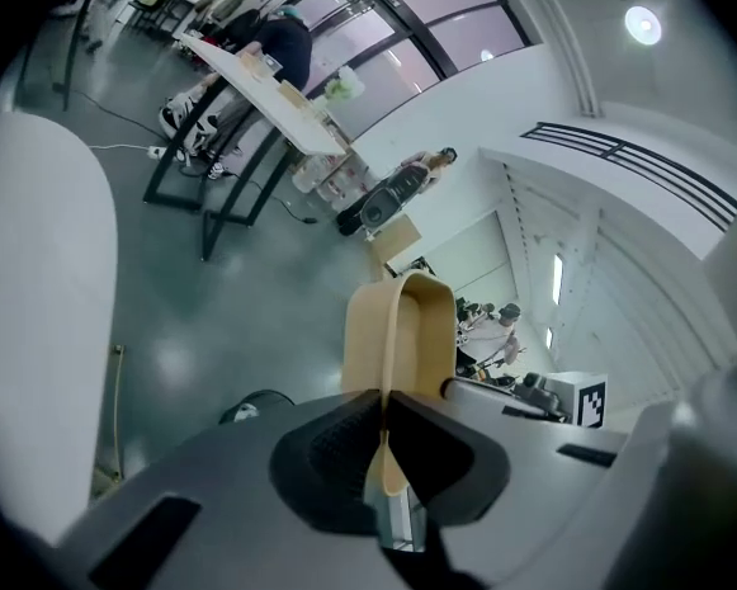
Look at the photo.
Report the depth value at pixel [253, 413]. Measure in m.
0.55 m
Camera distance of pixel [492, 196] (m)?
2.67 m
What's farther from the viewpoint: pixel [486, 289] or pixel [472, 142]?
pixel [486, 289]
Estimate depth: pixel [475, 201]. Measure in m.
2.77 m
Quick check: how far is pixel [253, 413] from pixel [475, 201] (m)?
3.69 m
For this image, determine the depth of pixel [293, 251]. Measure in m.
1.30 m
